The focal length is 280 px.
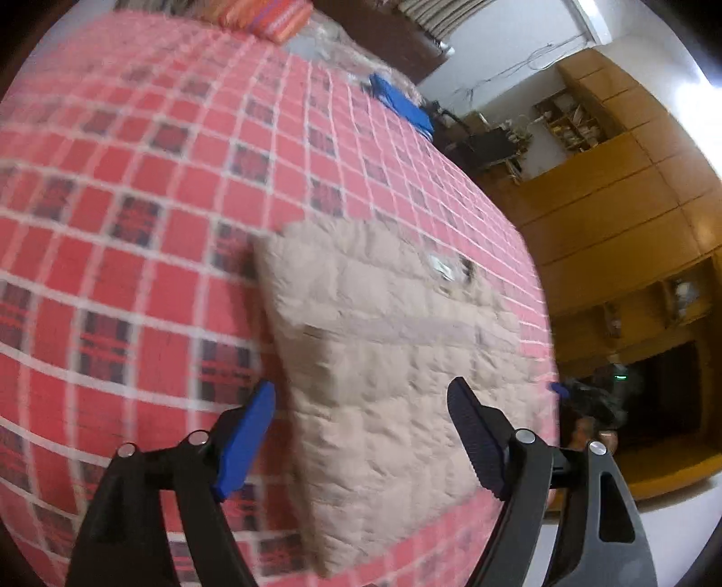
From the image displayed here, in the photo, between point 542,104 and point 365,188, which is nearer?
point 365,188

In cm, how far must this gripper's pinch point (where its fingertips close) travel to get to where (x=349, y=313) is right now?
10.4

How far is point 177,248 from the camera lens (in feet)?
0.576

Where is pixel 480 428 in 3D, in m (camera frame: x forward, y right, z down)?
(0.082, 0.041, 0.041)

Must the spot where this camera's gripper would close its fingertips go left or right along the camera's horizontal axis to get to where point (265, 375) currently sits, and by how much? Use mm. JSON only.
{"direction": "left", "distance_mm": 69}

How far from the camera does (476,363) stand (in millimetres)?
325

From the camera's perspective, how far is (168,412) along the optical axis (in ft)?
0.451

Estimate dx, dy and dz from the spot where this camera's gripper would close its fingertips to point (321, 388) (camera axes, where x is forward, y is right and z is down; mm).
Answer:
(58, -27, 23)

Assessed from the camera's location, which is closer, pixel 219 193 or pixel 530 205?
pixel 219 193

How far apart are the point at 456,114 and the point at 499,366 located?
9.645 ft

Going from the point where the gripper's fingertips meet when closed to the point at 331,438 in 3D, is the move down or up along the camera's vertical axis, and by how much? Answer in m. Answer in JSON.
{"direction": "down", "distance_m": 0.059}

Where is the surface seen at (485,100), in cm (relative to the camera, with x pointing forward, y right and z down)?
(207.4, 128.7, -211.4)

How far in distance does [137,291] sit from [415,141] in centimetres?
61.3

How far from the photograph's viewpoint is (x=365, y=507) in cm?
17.8

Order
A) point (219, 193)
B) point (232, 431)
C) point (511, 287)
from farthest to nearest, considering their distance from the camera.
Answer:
point (511, 287) → point (219, 193) → point (232, 431)

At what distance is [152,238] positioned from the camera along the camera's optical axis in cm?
16.2

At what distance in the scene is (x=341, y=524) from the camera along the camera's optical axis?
16.0cm

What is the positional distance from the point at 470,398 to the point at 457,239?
1.468 ft

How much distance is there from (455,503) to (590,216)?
76.09 inches

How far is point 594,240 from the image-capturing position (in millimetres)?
1280

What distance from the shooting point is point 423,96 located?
83.42 inches

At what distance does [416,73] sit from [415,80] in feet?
0.242

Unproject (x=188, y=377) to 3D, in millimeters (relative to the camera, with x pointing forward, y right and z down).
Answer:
(155, -114, 48)

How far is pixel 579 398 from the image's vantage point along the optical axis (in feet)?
1.118

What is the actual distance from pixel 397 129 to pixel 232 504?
66.0 cm

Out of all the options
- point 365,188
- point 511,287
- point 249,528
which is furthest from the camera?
point 511,287
